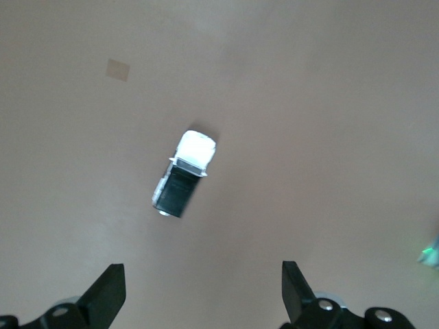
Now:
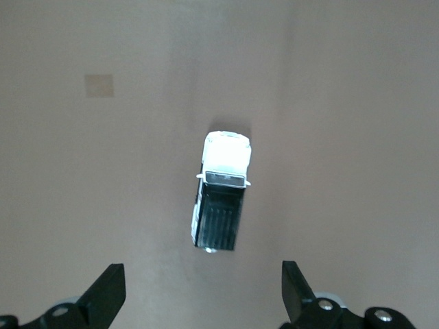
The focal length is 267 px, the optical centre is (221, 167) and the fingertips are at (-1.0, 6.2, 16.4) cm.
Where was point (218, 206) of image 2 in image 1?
[179, 184]
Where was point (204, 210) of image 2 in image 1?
[168, 184]
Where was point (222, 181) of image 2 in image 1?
[187, 168]
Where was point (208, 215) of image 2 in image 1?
[170, 188]
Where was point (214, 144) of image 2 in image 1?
[188, 140]
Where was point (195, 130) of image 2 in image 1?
[179, 124]
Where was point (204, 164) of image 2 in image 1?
[178, 151]
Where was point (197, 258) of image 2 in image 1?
[152, 216]
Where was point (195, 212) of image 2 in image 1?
[161, 183]
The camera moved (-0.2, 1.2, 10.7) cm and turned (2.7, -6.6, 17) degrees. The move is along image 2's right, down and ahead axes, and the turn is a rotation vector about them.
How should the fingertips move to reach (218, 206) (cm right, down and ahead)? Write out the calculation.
Match in image 1: (179, 184)
Lens distortion: small
Corrected for the turn = (179, 184) rotated by (-2.7, 6.6, -17) degrees = (218, 203)
Parallax in y = 203 - 206 = -3 px, too small to triangulate
Estimated depth: about 27.7 cm
Right of the camera = (x - centre x) * depth / focal length = (218 - 221) * 27.7 / 267 = -0.3 cm
Down from the camera = (y - centre y) * depth / focal length = (206 - 167) * 27.7 / 267 = 4.0 cm
Offset = (right, down, depth) - fingertips = (-0.3, 4.0, 27.7) - (-1.0, 6.2, 16.4) = (0.7, -2.2, 11.3) cm
Would closing now pinch that exact spot? no
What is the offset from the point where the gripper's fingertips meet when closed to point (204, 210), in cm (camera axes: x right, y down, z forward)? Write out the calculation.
Match in image 1: (168, 184)
Lens distortion: small
Corrected for the turn = (168, 184) rotated by (-2.7, 6.6, -17) degrees = (208, 206)
Parallax in x = 208 - 204 = 4 px, too small to triangulate
Estimated depth: about 27.5 cm
Right of the camera = (x - centre x) * depth / focal length = (204 - 221) * 27.5 / 267 = -1.8 cm
Down from the camera = (y - centre y) * depth / focal length = (210 - 167) * 27.5 / 267 = 4.4 cm
Offset = (right, down, depth) - fingertips = (-1.8, 4.4, 27.5) - (-1.0, 6.2, 16.4) = (-0.8, -1.8, 11.1) cm
Would closing now pinch that exact spot? no
